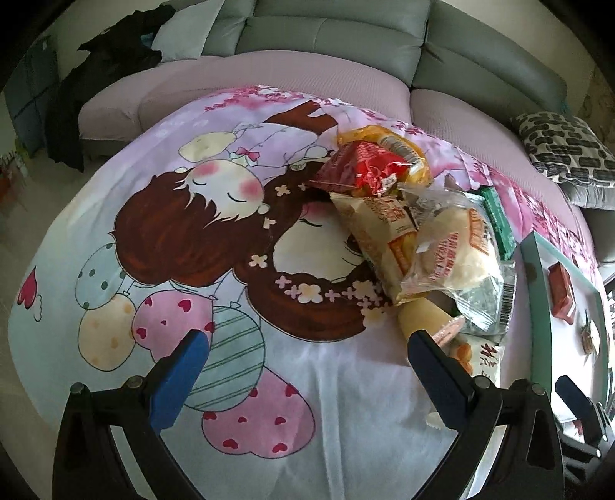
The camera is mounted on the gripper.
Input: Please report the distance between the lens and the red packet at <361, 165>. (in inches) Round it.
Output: 7 in or so.
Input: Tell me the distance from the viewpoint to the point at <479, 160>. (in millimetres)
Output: Estimated at 326 mm.
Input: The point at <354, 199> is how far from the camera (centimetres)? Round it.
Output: About 16 cm from the camera.
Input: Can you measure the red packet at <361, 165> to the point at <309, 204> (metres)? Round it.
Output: My estimate is 0.06 m.
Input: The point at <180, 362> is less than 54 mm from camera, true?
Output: no
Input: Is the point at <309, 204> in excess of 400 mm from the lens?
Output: no
